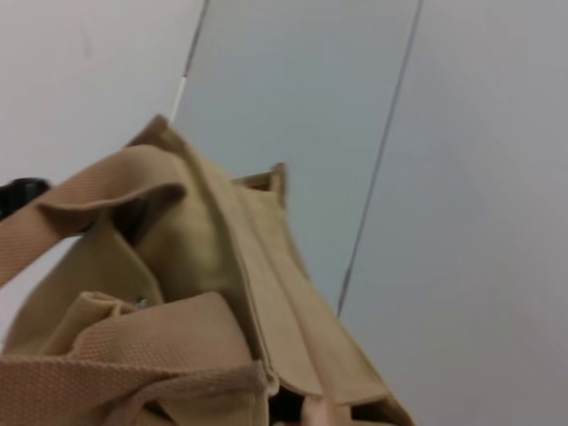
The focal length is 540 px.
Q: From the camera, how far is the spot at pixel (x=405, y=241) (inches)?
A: The depth is 22.8 inches.
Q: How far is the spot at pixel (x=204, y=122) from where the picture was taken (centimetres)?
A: Its depth is about 80.9 centimetres.
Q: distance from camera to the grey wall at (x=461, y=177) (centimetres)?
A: 56.5 centimetres, roughly.
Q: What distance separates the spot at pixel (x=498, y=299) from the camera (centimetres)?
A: Estimated at 51.6 centimetres.
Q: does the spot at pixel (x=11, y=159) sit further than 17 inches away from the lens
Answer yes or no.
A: Yes
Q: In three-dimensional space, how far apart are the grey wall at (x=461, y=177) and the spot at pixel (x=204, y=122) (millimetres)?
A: Approximately 406 millimetres.
